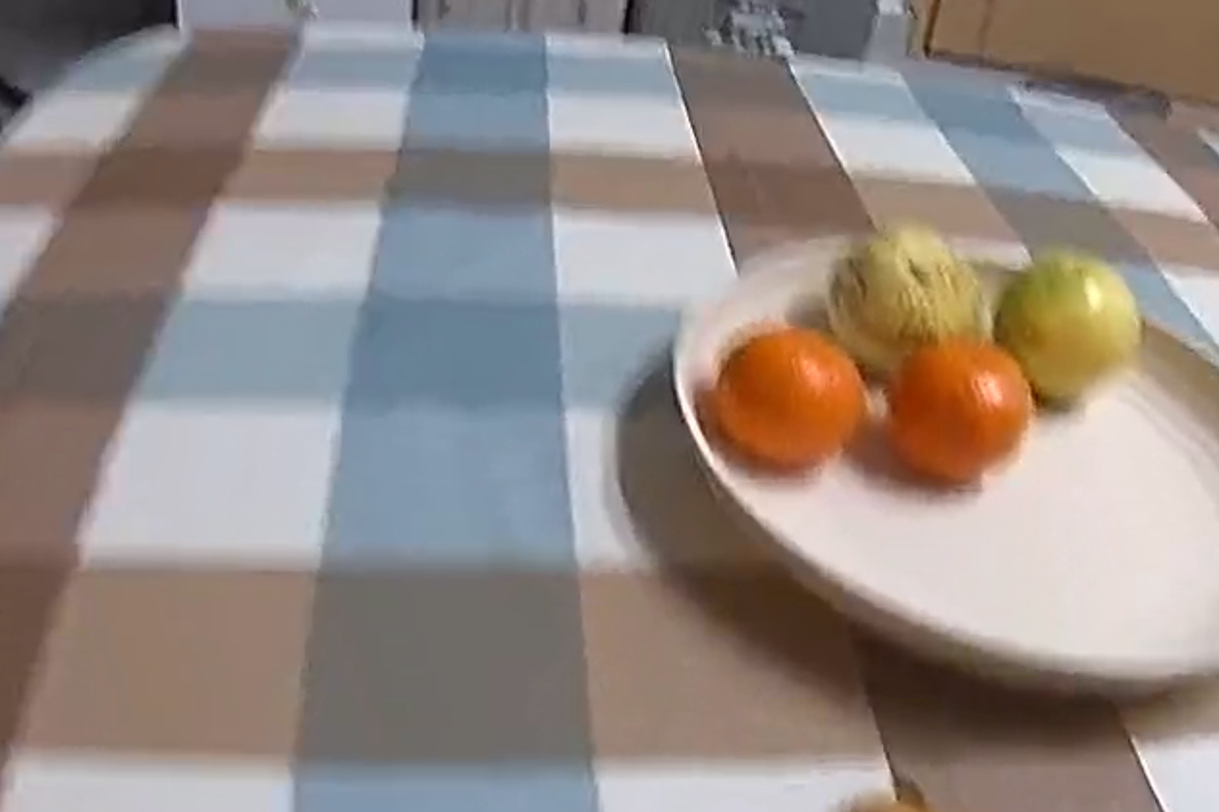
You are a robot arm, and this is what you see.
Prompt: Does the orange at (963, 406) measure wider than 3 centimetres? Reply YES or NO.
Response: YES

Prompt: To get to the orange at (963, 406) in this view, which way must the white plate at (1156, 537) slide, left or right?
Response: left

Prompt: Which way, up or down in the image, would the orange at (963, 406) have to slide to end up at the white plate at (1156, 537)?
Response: down

